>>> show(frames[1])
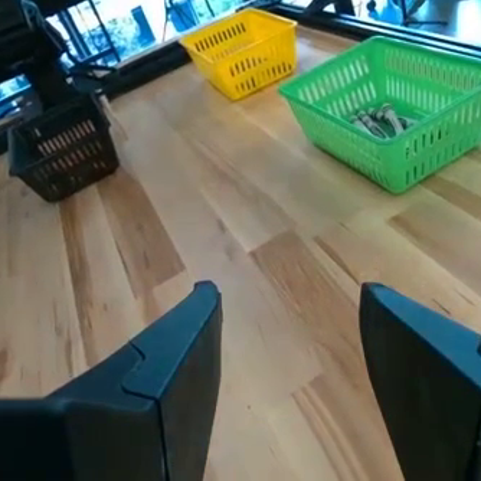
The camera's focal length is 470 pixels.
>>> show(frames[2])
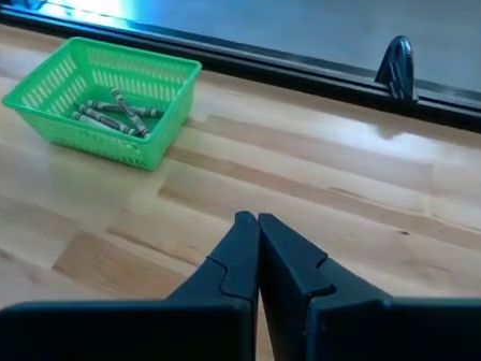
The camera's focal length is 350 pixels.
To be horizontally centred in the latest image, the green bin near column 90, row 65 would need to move right.
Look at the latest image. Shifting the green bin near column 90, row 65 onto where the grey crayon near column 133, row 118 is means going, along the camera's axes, 5.5 centimetres right, 6.2 centimetres down and 2.8 centimetres back.
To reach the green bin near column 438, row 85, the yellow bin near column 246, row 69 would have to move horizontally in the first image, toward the right.
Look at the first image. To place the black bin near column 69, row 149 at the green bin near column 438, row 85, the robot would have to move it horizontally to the right in the image.
